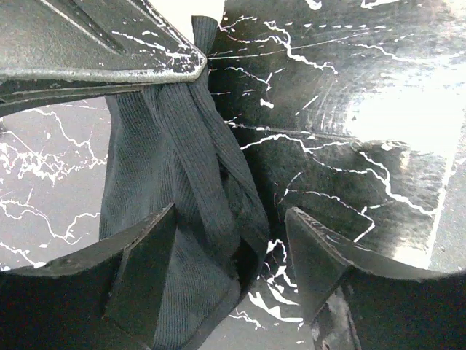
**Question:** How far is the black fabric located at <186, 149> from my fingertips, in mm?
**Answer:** Roughly 45mm.

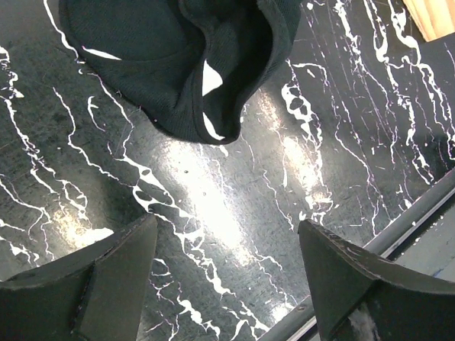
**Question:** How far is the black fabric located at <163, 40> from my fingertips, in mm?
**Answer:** Roughly 177mm.

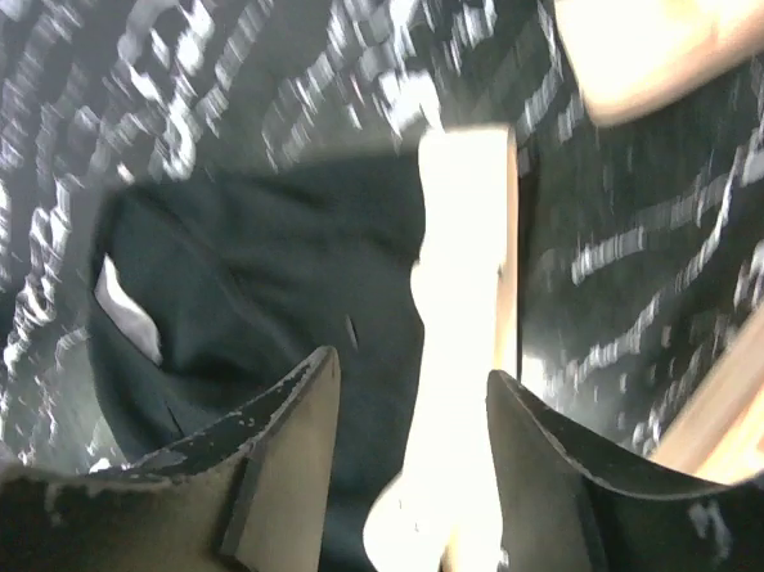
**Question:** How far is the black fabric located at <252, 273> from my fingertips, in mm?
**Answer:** Roughly 134mm.

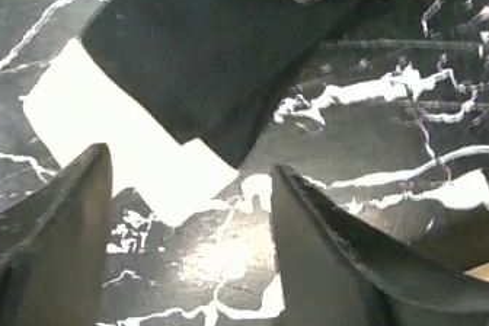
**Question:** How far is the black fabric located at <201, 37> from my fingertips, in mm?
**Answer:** Roughly 63mm.

